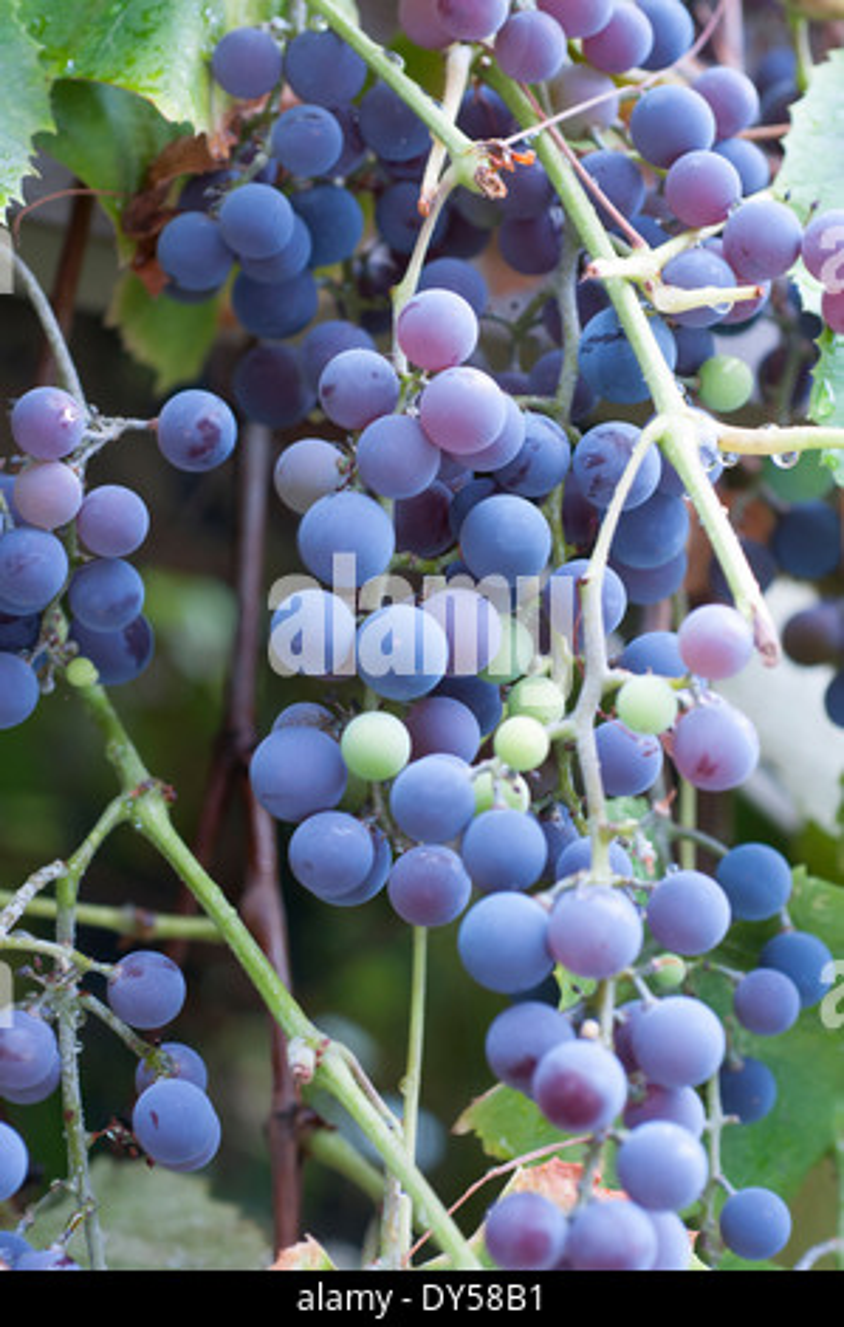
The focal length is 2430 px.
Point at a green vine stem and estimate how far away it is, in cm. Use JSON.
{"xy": [272, 981], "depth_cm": 38.9}
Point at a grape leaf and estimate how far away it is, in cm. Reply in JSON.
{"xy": [162, 1223], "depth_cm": 54.2}
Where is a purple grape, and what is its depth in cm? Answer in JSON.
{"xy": [297, 775], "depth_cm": 37.1}
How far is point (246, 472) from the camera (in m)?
0.601
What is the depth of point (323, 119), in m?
0.444
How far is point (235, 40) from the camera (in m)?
0.443
